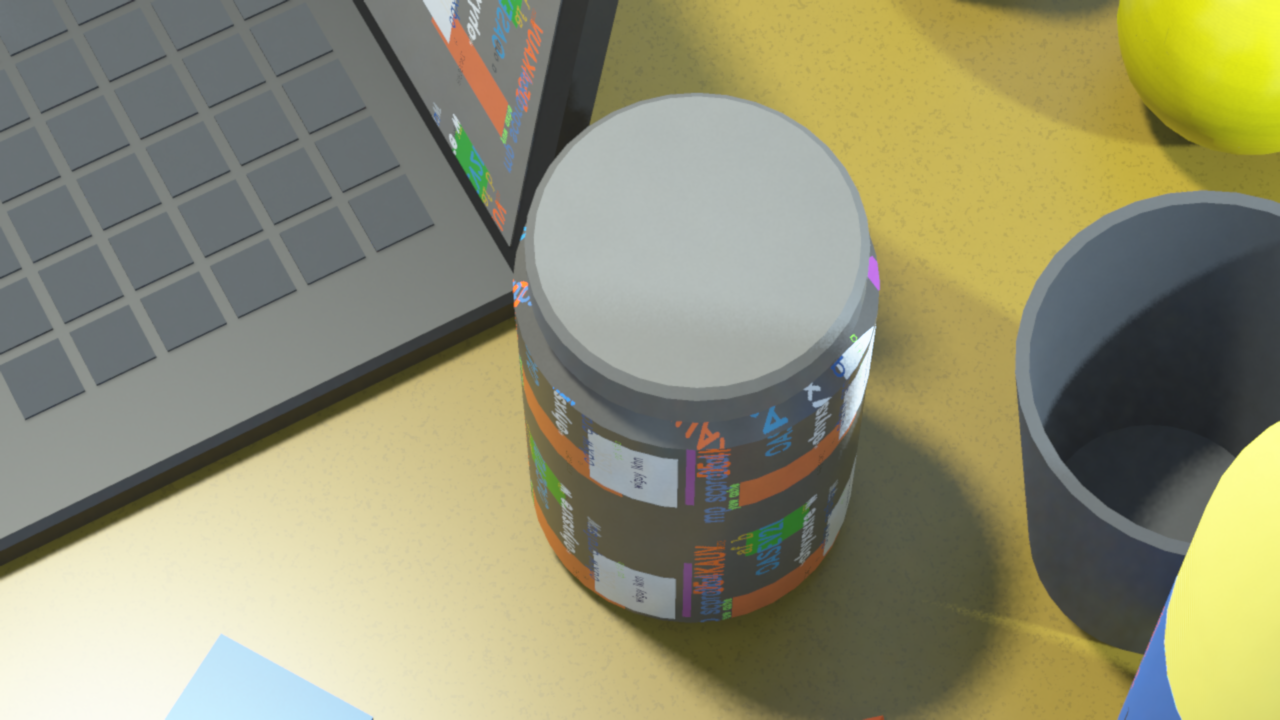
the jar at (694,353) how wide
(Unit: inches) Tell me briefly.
3.0 in or so.
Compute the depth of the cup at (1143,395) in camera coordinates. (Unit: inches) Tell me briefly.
Roughly 29.9 in from the viewpoint.
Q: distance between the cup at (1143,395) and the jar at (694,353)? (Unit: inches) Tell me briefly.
Close to 6.3 in.
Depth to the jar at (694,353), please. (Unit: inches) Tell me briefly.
Depth: 25.3 in.
